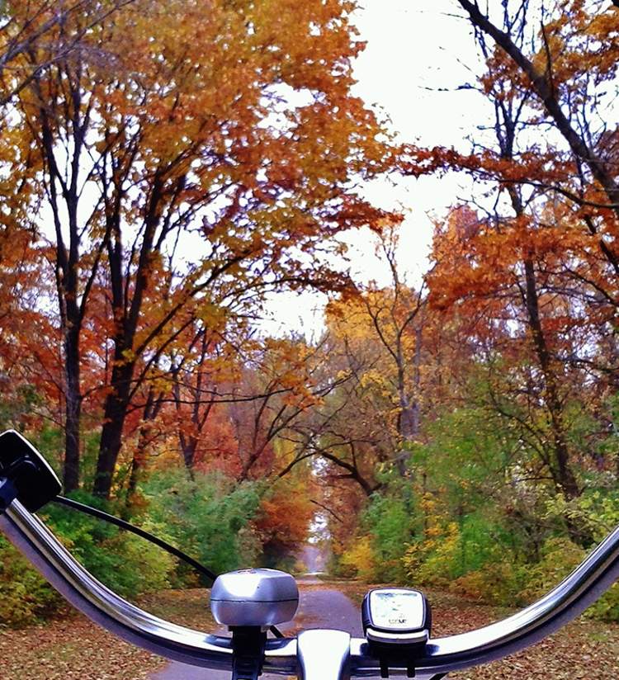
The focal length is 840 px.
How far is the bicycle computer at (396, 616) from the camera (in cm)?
49.1
